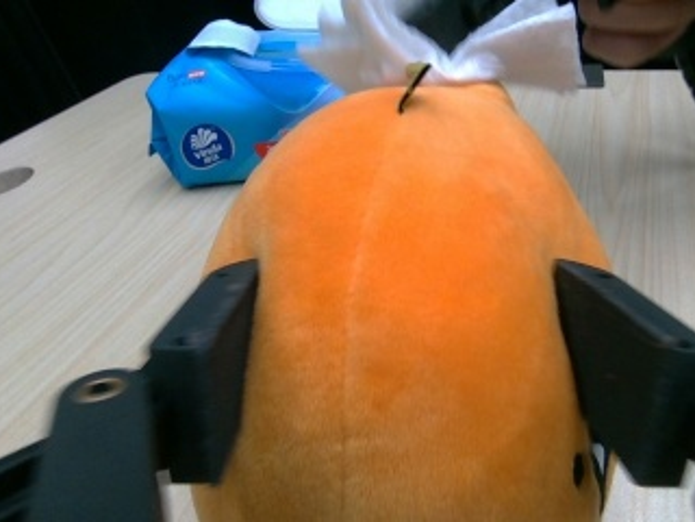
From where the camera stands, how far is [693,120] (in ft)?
0.983

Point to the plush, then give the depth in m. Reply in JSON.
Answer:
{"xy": [405, 316], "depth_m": 0.073}

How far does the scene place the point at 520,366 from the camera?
0.073 meters

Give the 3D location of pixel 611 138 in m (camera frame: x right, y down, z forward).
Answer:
(0.171, -0.080, 0.298)

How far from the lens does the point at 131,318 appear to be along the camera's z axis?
239 mm

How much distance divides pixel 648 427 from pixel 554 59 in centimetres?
10.7

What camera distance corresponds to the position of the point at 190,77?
0.300m

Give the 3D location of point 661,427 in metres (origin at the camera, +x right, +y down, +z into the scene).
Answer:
(0.044, 0.023, 0.064)

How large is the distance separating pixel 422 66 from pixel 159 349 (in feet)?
0.346

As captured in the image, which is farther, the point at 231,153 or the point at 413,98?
the point at 231,153

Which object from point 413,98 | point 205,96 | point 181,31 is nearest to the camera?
point 413,98

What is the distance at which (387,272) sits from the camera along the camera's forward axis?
0.076 metres

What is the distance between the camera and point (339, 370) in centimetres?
7.2

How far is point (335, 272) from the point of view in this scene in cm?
7.8

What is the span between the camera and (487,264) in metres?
0.079

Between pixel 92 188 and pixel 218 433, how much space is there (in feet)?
1.143

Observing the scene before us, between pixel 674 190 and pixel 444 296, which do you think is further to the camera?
pixel 674 190

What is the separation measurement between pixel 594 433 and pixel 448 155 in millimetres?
56
